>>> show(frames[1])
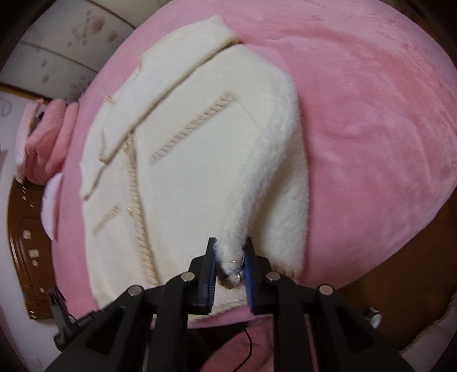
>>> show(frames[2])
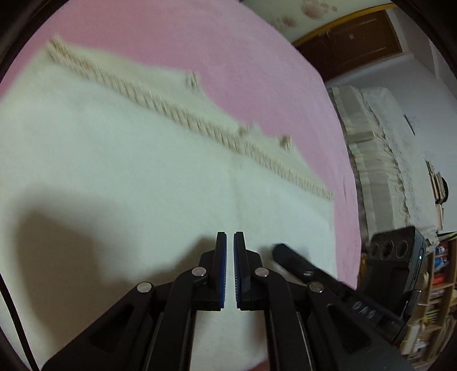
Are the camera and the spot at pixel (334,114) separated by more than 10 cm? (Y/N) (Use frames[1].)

Y

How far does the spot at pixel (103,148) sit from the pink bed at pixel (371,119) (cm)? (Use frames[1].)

51.8

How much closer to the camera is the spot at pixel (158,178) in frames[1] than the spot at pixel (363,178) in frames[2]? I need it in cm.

86.2

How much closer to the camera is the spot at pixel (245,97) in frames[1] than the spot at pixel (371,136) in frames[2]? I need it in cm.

89.0

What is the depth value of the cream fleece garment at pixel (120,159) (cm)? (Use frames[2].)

12.2

